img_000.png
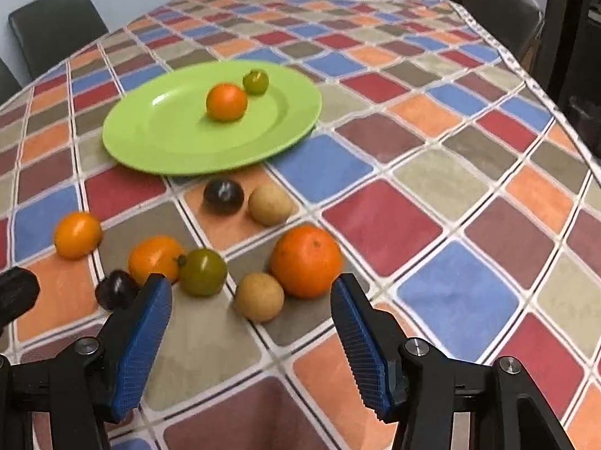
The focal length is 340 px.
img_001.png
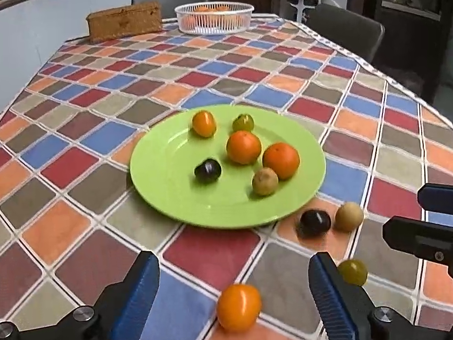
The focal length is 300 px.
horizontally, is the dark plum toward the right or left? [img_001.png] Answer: right
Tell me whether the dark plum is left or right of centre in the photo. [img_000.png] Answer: left
